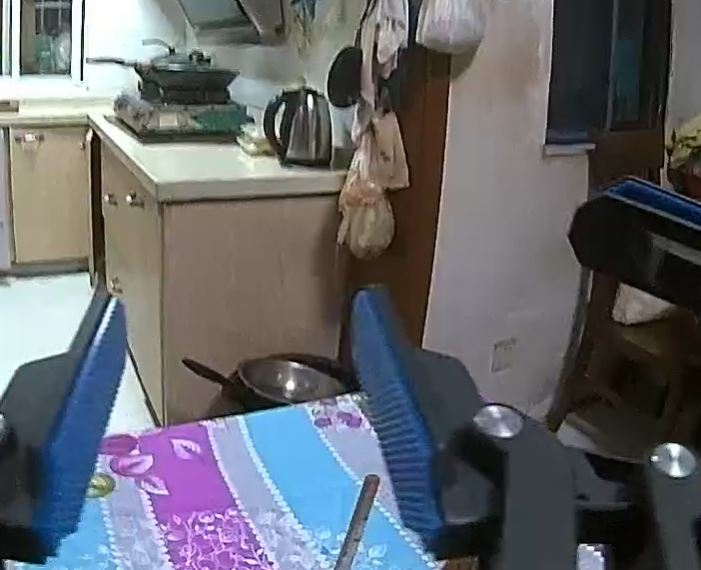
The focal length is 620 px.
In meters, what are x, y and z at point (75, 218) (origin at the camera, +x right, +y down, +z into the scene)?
(-1.259, -0.282, 2.614)

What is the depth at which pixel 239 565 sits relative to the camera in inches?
17.90

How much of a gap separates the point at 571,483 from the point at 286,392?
4.942ft

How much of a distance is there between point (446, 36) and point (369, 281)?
67.4 centimetres

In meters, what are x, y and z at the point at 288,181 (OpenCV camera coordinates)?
(-0.154, -0.258, 1.507)

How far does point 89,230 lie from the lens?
2.66 metres

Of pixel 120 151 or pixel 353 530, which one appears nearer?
pixel 353 530

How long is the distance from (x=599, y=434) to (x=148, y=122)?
178.7cm

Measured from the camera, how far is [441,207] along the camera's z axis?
141.5 cm

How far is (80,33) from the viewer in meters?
2.80

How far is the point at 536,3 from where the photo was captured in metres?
1.38

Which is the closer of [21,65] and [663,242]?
[663,242]

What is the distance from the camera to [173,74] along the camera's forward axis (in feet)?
6.07

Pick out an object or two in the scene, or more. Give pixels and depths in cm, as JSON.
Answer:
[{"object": "metal pot", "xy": [289, 379], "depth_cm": 159.2}, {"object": "floral tablecloth", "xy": [199, 509], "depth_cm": 51.3}]

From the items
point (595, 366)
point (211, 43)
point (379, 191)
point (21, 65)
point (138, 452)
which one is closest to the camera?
point (138, 452)

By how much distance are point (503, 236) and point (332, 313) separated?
20.53 inches

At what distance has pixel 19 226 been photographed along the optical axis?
99.45 inches

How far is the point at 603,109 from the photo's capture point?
5.843ft
